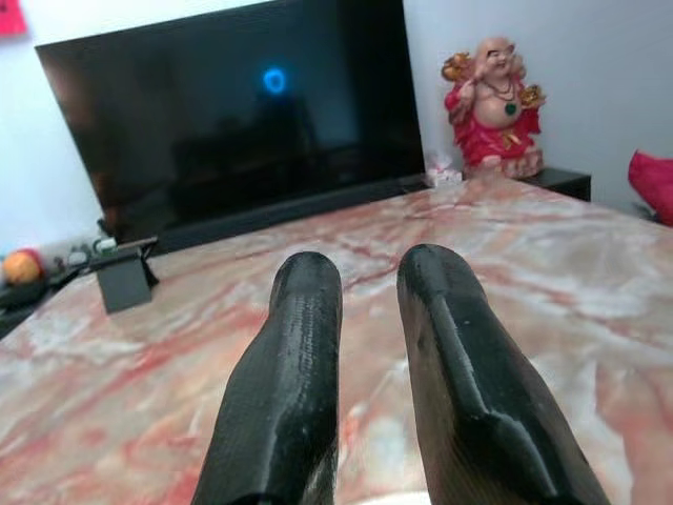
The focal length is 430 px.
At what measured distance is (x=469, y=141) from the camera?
1.43m

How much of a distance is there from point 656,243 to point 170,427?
51.8 centimetres

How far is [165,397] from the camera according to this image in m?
0.38

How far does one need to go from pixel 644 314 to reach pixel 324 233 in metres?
0.49

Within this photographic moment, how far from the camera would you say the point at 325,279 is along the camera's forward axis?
0.09m

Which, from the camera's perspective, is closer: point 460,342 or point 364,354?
point 460,342

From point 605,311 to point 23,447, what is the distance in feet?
1.67

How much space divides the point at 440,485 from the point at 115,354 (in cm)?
50.4

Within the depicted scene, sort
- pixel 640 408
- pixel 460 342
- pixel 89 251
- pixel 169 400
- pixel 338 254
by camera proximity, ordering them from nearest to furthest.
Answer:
pixel 460 342 < pixel 640 408 < pixel 169 400 < pixel 338 254 < pixel 89 251

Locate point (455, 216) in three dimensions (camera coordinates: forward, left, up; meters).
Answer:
(0.686, -0.183, 0.058)

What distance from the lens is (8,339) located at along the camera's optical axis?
606 millimetres

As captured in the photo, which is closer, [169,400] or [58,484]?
[58,484]

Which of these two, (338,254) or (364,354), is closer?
(364,354)

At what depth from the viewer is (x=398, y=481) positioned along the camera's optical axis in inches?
9.95

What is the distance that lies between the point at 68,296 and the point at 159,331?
0.34m

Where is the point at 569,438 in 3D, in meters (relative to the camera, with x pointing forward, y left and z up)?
(0.059, -0.032, -0.026)

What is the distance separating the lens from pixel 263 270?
63.4cm

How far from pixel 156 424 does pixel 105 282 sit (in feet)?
1.09

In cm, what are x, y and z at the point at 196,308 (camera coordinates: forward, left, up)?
(55.6, 18.7, -7.3)

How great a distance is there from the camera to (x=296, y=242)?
2.416 feet

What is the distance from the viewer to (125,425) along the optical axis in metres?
0.36

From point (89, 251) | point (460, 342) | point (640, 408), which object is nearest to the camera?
point (460, 342)

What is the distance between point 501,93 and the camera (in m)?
1.36
